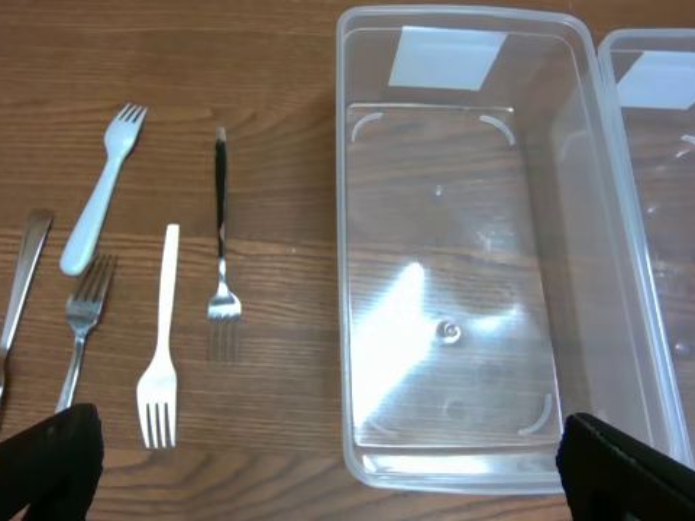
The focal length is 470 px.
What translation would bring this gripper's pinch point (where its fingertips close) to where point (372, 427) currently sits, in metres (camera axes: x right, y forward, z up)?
(0.022, 0.243, -0.086)

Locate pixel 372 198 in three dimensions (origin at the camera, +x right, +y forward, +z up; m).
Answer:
(0.021, 0.394, 0.051)

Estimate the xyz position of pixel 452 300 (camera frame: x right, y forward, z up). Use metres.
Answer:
(0.082, 0.373, -0.031)

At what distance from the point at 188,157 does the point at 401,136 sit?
184 millimetres

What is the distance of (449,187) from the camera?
404mm

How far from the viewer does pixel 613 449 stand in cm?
7.9

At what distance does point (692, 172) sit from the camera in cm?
42.7

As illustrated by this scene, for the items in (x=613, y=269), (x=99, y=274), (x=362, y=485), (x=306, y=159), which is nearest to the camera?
(x=613, y=269)

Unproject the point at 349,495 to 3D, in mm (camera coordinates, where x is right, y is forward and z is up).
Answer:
(1, 322, -162)

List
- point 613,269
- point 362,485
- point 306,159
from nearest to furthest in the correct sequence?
point 613,269 < point 362,485 < point 306,159

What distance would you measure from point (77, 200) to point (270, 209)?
156 mm

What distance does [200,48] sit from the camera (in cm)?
42.9

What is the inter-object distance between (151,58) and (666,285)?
487 mm

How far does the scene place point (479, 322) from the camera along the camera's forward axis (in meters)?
0.369

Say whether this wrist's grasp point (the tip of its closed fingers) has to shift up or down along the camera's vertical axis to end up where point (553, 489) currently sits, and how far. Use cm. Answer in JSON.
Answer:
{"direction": "down", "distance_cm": 9.2}

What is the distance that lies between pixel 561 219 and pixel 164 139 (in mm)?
341

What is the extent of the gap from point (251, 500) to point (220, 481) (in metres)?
0.024

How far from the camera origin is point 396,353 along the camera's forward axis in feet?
1.168

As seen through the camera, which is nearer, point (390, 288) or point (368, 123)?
point (390, 288)

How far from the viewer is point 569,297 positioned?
37.9 centimetres

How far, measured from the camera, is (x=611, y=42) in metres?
0.343

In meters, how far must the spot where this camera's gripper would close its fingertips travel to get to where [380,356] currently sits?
0.263

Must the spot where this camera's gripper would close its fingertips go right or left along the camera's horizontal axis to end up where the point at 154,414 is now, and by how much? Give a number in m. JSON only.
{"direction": "left", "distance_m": 0.132}

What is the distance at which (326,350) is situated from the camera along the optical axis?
352mm

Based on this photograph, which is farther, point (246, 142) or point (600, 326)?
point (246, 142)

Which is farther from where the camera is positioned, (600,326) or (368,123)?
(368,123)

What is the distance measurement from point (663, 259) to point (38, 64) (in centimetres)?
57.0
